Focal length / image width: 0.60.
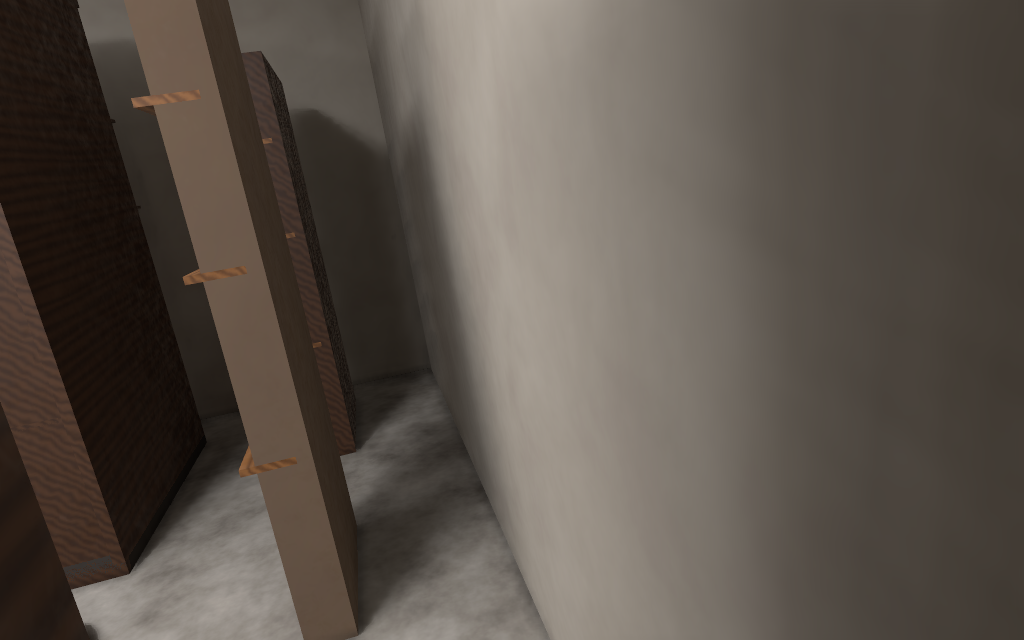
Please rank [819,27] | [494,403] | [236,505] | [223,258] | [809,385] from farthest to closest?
[236,505]
[494,403]
[223,258]
[809,385]
[819,27]

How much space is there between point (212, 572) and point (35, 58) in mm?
2033

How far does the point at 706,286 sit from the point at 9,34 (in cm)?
278.2

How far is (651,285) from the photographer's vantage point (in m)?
0.58

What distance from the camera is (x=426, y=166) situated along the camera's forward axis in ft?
6.79

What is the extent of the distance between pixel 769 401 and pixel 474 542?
1.82m

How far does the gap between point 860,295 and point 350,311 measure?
3795 millimetres

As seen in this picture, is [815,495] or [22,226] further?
[22,226]

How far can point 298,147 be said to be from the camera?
3.68 metres

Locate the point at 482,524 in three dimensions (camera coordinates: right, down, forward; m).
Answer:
(-0.103, 0.715, 2.199)

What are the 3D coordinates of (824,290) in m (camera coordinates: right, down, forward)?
(0.180, -0.017, 0.361)

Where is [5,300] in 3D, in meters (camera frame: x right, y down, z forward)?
(-1.609, -0.062, 1.997)

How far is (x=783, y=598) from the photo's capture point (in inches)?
18.69

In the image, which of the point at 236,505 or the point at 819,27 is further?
the point at 236,505

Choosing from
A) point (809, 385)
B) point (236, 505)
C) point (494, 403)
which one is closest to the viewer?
point (809, 385)

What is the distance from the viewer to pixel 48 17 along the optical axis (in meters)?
2.58

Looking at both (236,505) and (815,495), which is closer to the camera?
(815,495)

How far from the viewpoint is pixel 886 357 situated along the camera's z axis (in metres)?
0.33

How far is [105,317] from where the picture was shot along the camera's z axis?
2.51m

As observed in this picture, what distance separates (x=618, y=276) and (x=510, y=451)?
1032 millimetres

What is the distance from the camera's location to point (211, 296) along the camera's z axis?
148.9cm

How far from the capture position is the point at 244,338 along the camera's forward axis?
152.5cm

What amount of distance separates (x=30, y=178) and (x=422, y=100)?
1.44 m
